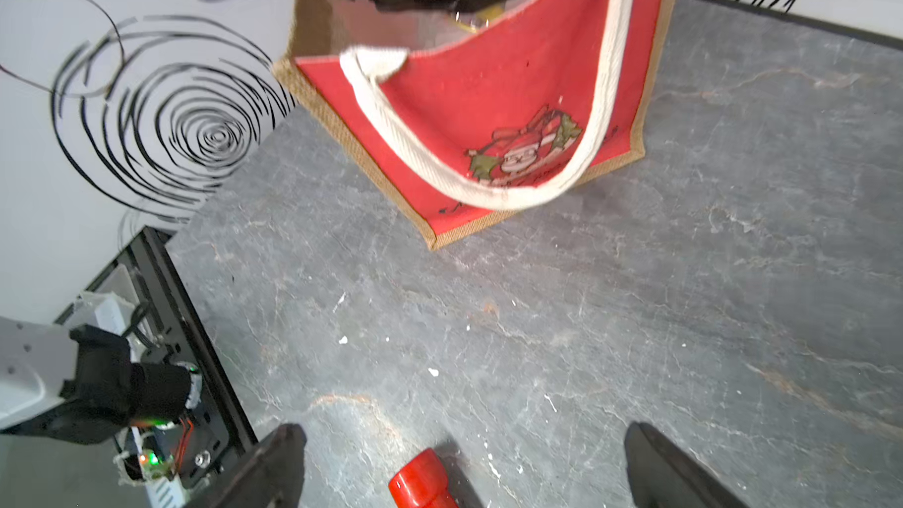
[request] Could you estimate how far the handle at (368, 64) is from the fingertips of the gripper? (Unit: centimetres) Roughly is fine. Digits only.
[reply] 16
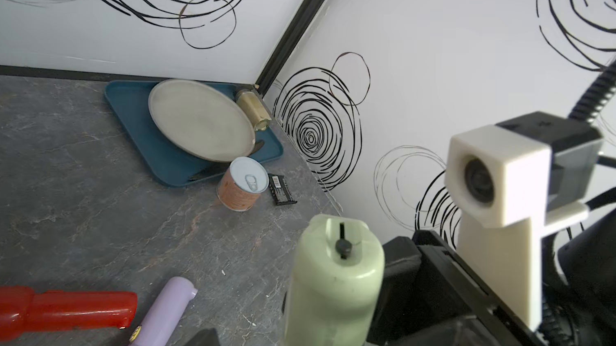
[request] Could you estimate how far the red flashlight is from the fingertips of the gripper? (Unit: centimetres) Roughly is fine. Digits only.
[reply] 34
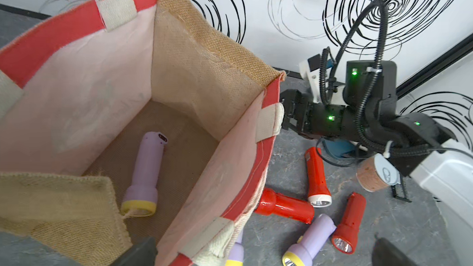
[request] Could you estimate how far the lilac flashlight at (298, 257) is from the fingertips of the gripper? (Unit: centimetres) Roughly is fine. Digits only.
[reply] 33
